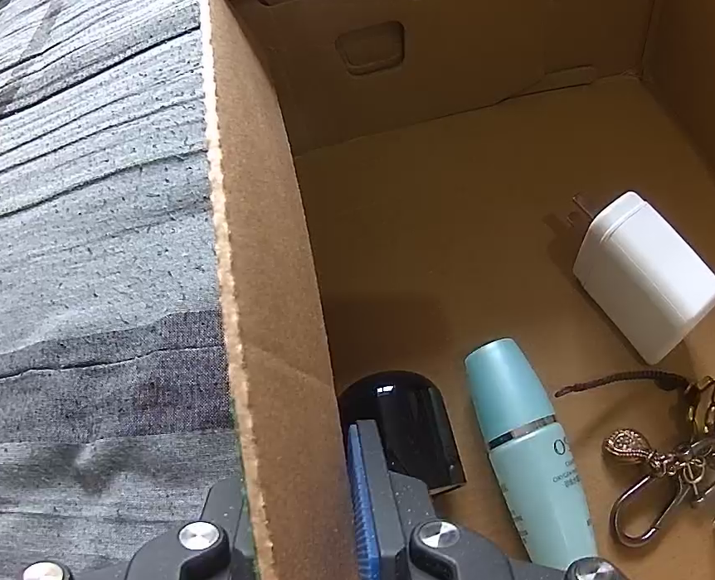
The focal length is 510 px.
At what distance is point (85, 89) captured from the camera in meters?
0.33

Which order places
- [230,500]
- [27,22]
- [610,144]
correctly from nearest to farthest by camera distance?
[230,500] < [610,144] < [27,22]

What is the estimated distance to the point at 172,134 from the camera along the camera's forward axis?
0.28 meters

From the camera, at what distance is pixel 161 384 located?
198 mm

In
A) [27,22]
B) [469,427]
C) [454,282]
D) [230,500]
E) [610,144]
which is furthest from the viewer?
[27,22]

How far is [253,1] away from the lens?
172 millimetres

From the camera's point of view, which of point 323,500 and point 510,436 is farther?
point 510,436

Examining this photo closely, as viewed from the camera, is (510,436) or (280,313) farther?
(510,436)

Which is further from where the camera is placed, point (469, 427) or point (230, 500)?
point (469, 427)

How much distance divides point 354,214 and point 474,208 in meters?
0.05

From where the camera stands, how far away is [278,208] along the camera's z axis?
0.12 metres

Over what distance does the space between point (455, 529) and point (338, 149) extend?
0.652ft

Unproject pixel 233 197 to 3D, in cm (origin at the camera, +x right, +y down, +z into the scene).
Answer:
(-2.5, -1.9, 10.1)

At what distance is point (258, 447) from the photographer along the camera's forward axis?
0.248 feet

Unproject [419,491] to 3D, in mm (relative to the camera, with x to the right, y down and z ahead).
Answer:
(13, 40, 96)

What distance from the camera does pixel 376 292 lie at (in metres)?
0.20

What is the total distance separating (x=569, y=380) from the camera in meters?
0.17

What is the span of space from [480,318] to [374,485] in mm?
111

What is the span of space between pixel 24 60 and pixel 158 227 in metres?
0.33

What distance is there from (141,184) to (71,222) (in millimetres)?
48

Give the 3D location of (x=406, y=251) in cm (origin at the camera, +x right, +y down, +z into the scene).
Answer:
(2.1, -1.6, 21.1)

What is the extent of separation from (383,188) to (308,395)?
0.15m

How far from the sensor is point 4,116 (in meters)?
0.34
